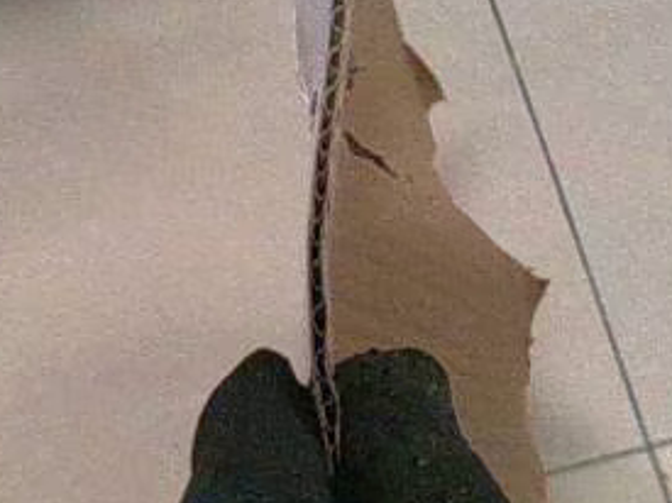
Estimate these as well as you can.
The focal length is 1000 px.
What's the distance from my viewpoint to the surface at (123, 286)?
About 25.0 inches.
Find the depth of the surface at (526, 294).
Somewhere near 6.4 inches.
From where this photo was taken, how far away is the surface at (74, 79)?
Somewhere near 26.8 inches.
